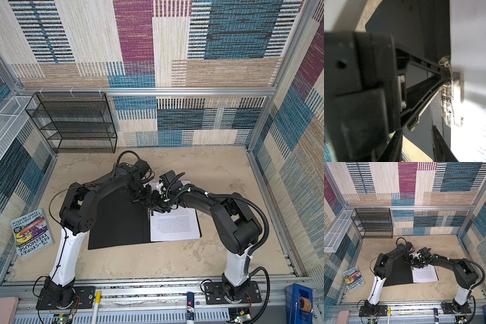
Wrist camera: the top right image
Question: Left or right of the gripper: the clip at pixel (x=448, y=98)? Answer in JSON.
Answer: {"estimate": "right"}

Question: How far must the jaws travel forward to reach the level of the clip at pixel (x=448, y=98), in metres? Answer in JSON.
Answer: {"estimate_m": 0.043}

